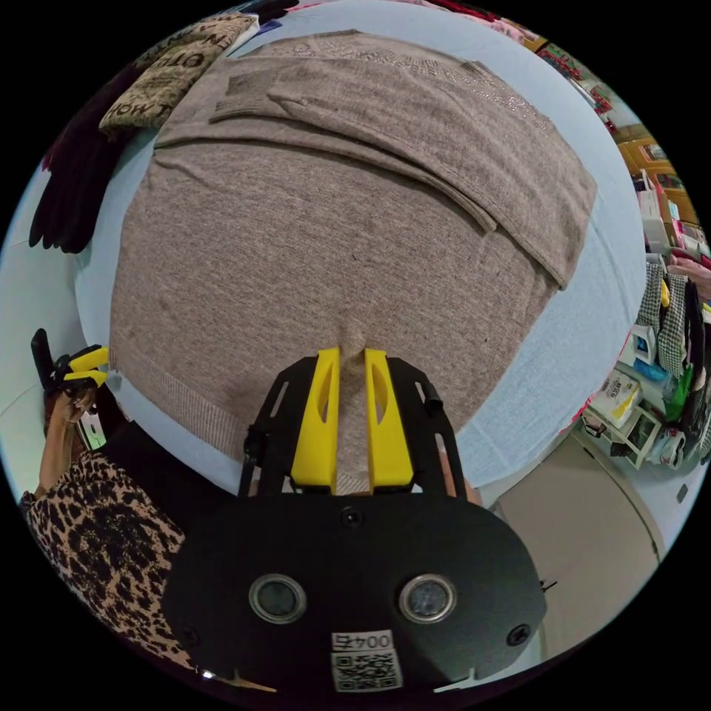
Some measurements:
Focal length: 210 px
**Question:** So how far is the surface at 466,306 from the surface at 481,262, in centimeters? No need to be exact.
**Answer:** 4 cm.

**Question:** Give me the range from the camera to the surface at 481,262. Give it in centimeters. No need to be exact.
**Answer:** 13 cm.

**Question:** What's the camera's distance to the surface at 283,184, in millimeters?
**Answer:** 122 mm.

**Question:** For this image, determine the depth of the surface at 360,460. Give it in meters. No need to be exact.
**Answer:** 0.20 m.

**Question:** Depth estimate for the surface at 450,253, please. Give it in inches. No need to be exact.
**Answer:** 5 in.

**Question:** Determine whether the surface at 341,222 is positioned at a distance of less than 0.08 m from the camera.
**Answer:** No.

